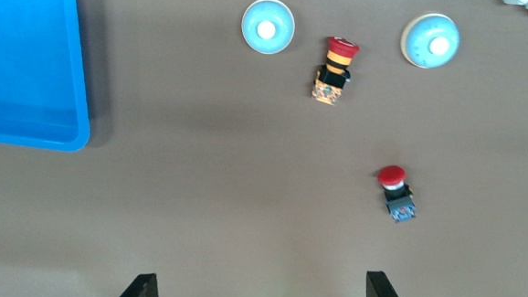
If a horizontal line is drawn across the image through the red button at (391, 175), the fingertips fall below it.
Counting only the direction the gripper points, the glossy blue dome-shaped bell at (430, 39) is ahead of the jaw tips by 254 millimeters.
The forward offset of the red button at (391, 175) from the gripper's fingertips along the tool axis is 325 millimeters.
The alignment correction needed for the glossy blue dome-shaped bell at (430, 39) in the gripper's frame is 178 millimeters to the right and 157 millimeters up.
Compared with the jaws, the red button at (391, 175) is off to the right.
